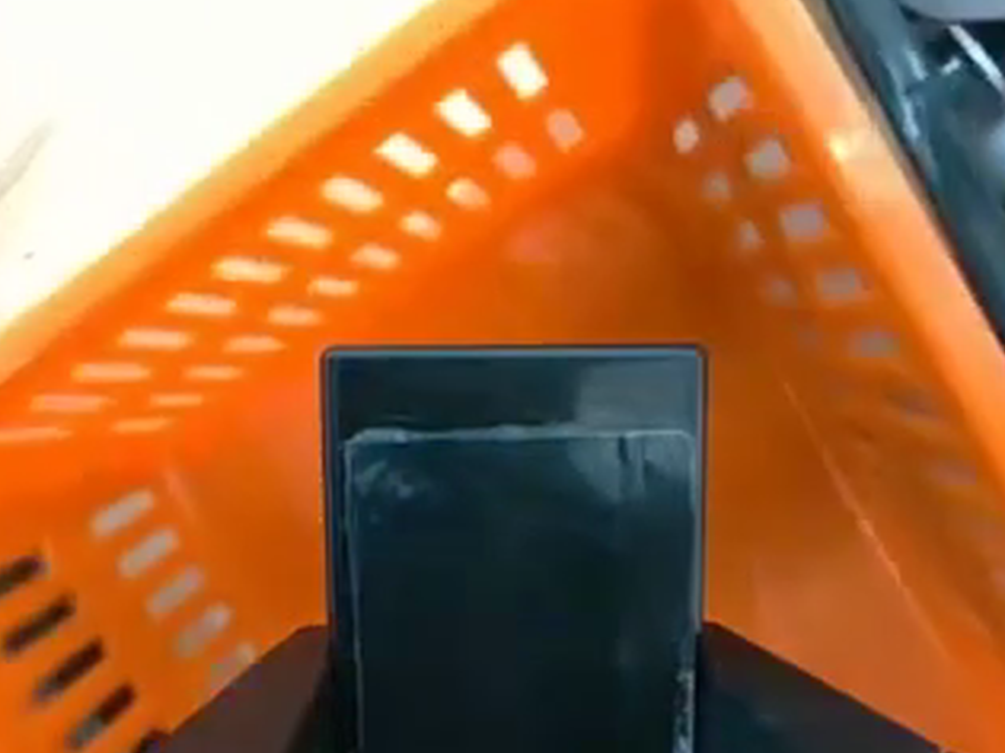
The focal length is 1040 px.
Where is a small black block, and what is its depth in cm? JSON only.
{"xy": [508, 665], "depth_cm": 9.2}
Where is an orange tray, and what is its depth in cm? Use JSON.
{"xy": [193, 378], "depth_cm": 14.0}
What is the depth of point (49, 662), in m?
0.13
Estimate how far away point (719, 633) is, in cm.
10.3
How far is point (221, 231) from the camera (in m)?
0.10
